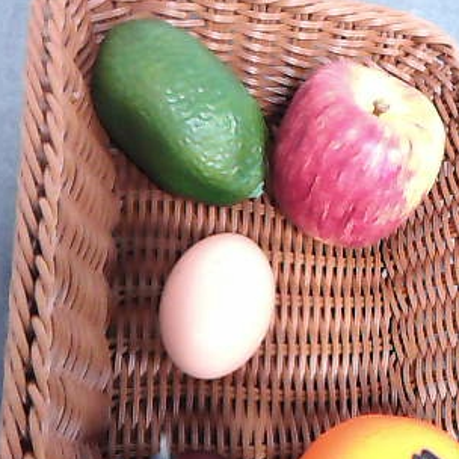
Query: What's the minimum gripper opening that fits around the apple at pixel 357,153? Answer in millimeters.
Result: 68 millimeters
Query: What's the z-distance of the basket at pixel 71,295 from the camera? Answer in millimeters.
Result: 241 millimeters
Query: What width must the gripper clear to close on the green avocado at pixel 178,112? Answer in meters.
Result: 0.057 meters
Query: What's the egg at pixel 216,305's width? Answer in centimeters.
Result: 4.5 centimeters
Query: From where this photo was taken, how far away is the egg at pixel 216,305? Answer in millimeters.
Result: 256 millimeters
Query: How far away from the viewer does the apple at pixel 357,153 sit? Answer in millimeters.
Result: 270 millimeters
